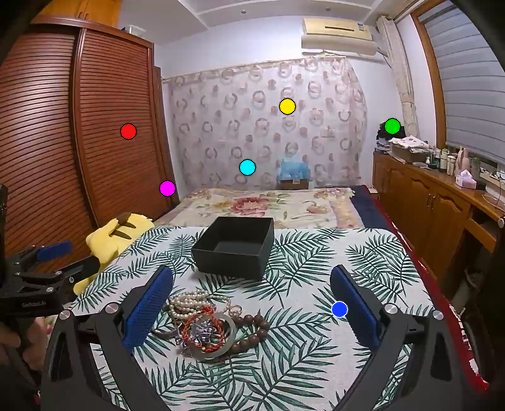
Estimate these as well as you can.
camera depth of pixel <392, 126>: 1.52 meters
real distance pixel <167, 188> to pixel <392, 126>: 2.30 meters
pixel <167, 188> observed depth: 1.45 meters
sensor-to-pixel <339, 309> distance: 0.24 meters
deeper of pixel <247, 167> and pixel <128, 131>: pixel <247, 167>
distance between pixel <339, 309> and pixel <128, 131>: 1.34 meters
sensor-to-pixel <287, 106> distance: 1.88 meters
